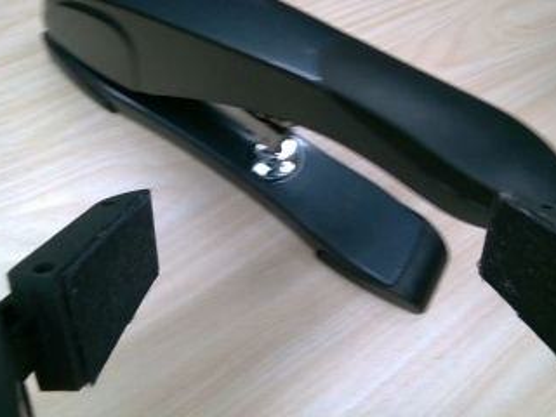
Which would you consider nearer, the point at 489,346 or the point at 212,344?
the point at 212,344

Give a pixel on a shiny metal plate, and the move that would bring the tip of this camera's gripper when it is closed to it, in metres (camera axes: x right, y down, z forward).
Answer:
[273, 157], offset (-0.016, -0.028, 0.083)

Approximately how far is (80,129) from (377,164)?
15.5cm

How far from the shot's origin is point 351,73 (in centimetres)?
11.8

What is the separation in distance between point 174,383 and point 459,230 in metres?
0.17

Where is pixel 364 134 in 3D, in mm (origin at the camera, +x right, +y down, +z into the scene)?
(28, -24, 121)

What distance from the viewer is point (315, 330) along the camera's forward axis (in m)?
0.18

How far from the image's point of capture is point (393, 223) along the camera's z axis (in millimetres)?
193

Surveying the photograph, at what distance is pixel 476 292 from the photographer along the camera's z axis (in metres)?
0.20

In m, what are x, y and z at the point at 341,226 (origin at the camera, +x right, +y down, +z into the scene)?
(0.032, 0.009, 0.188)

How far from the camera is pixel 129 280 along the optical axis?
0.285 feet

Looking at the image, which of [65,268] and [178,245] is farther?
[178,245]

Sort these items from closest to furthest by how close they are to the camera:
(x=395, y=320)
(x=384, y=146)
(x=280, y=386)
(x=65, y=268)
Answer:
(x=65, y=268) → (x=384, y=146) → (x=280, y=386) → (x=395, y=320)

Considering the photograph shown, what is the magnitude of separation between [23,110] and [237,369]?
16.8 cm

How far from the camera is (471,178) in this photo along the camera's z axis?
0.342 ft

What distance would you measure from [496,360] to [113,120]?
0.775 ft

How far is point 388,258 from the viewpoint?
7.29 inches

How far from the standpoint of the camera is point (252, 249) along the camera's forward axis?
7.47 inches

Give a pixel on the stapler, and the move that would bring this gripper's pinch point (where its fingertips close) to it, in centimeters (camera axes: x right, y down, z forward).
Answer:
(322,101), offset (0.0, -3.6, 0.9)
